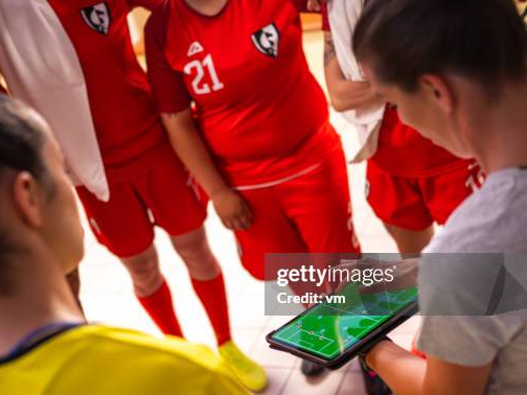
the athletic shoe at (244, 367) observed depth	3.03 m.
